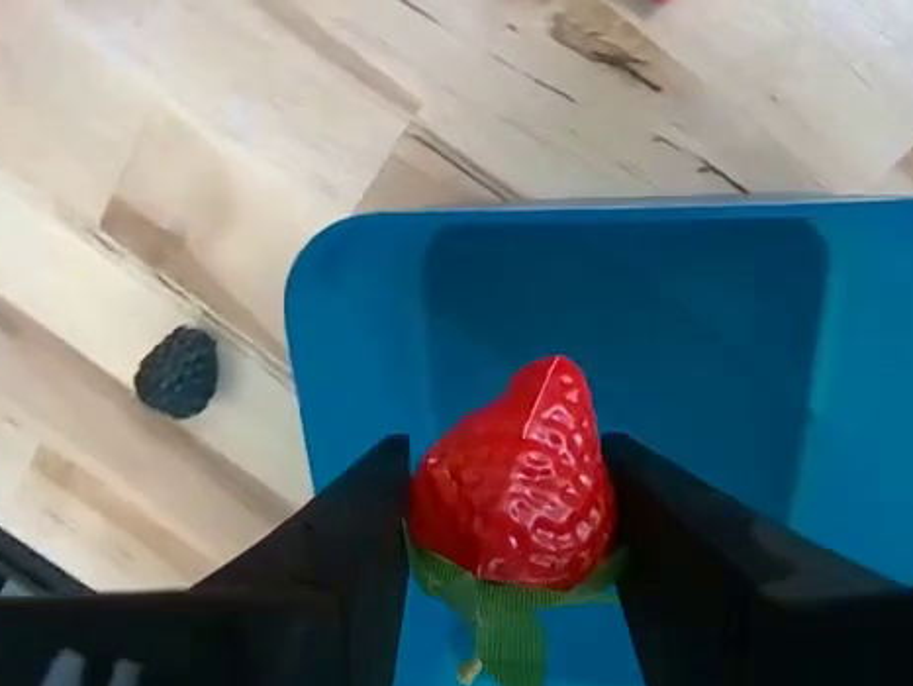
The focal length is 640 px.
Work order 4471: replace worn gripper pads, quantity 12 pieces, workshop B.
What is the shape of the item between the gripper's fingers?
It is roughly cone-shaped, with a rounded tip.

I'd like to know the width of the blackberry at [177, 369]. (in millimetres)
28 mm.

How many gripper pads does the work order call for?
The work order calls for 12 pieces.

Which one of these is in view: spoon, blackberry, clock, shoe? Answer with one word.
Blackberry

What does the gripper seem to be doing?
It seems to be moving a strawberry into or out of a blue container.

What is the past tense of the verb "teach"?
It is "taught".

